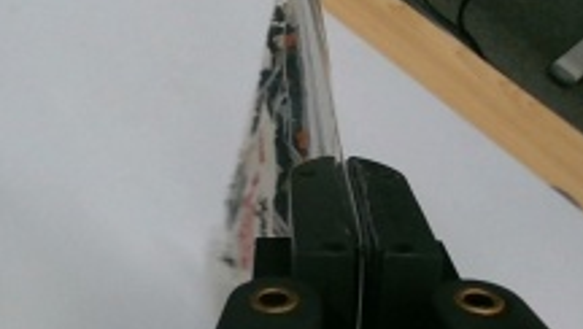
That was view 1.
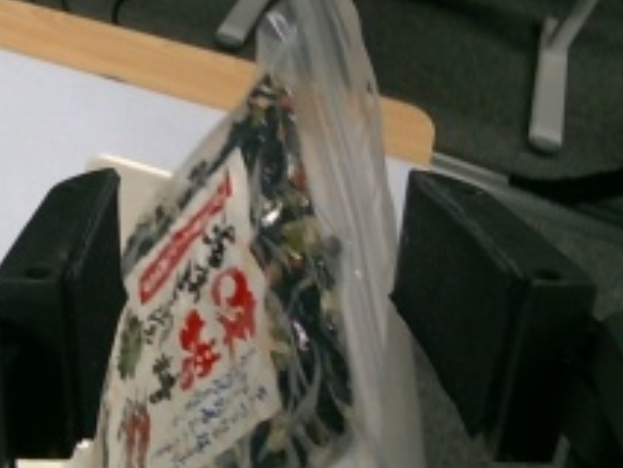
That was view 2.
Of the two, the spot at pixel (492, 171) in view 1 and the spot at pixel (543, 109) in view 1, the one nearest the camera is the spot at pixel (492, 171) in view 1.
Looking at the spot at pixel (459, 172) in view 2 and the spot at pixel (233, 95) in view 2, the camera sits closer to the spot at pixel (233, 95) in view 2.
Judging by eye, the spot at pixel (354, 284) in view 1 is 83 mm from the camera.
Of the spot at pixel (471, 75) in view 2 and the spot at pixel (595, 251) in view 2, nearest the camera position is the spot at pixel (595, 251) in view 2.
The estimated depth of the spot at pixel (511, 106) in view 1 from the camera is 484 mm.
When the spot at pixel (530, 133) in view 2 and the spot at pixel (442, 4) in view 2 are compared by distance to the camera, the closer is the spot at pixel (530, 133) in view 2.
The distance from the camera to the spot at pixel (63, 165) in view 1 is 383 mm.
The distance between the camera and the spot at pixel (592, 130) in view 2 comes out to 1529 mm.
